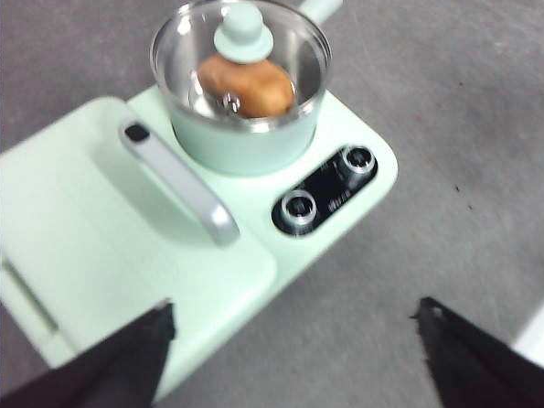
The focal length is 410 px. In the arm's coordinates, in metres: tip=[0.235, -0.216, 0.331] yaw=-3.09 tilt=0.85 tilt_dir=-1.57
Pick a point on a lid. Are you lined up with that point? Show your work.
Lid: pixel (240, 49)
Where the gripper would land if lowered straight down: (281, 396)
Error right in the picture ~ -0.041 m
Error up in the picture ~ 0.256 m
Picture right, in the arm's axes = (cos(yaw), sin(yaw)) = (cos(-3.09), sin(-3.09)) = (-0.999, -0.052)
Picture up, in the arm's axes = (-sin(yaw), cos(yaw)) = (0.052, -0.999)
Move = error right * picture right + error up * picture up = -0.041 * (-0.999, -0.052) + 0.256 * (0.052, -0.999) = (0.054, -0.254) m
New position = tip + move = (0.235, -0.216) + (0.054, -0.254) = (0.289, -0.470) m
Length of the move = sqrt(0.054**2 + (-0.254)**2) = 0.260 m
Lined up (within 0.02 m)? 0.260 >= 0.02, so no
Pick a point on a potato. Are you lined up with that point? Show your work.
Potato: pixel (246, 86)
Where the gripper would land if lowered straight down: (281, 396)
Error right in the picture ~ -0.037 m
Error up in the picture ~ 0.244 m
Picture right, in the arm's axes = (cos(yaw), sin(yaw)) = (cos(-3.09), sin(-3.09)) = (-0.999, -0.052)
Picture up, in the arm's axes = (-sin(yaw), cos(yaw)) = (0.052, -0.999)
Move = error right * picture right + error up * picture up = -0.037 * (-0.999, -0.052) + 0.244 * (0.052, -0.999) = (0.050, -0.242) m
New position = tip + move = (0.235, -0.216) + (0.050, -0.242) = (0.285, -0.458) m
Length of the move = sqrt(0.050**2 + (-0.242)**2) = 0.247 m
Lined up (within 0.02 m)? 0.247 >= 0.02, so no
